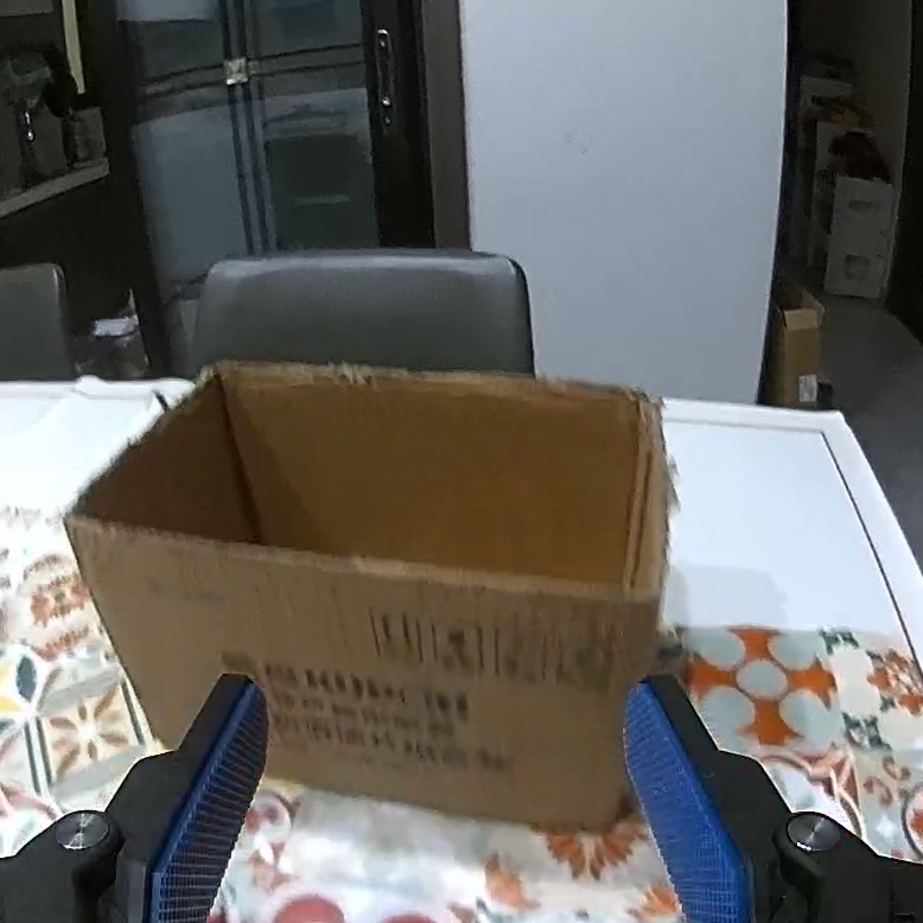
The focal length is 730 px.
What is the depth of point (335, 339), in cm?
74.1
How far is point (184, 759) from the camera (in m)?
0.095
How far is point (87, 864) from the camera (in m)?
0.068
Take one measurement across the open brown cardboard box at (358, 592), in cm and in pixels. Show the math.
Actual size ≈ 20.6 cm
Edges: (335, 791), (386, 369)
Size in the image = √((386 − 335)² + (791 − 369)²) = 425 px
